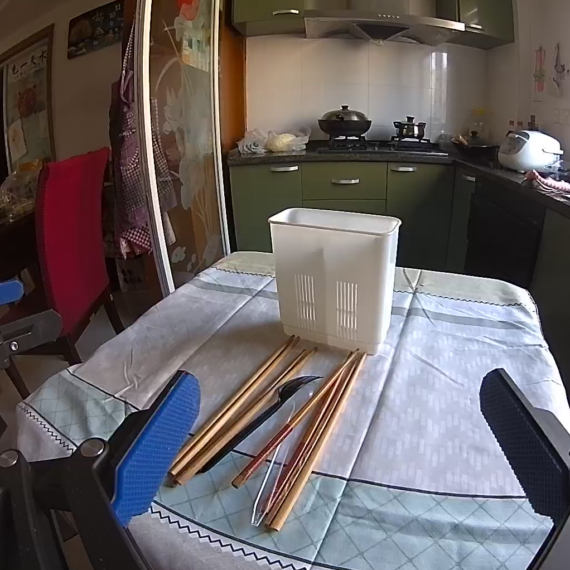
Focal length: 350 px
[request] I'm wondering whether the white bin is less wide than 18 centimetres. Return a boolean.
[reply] true
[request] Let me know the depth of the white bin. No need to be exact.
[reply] about 37 centimetres
